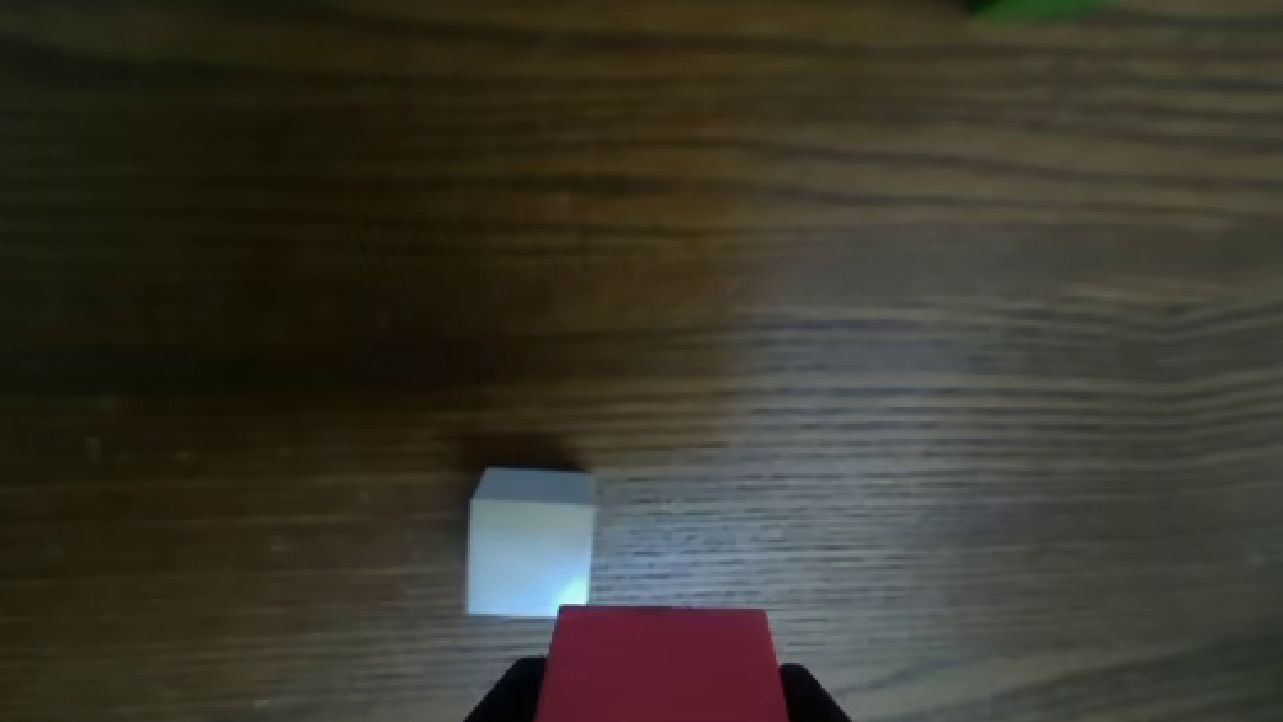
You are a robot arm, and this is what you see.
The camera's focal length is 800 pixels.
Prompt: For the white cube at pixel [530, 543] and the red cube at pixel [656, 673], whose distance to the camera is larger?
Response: the white cube

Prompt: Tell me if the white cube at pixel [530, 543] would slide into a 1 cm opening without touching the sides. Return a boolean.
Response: false

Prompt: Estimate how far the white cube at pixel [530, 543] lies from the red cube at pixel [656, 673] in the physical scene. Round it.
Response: 9 cm

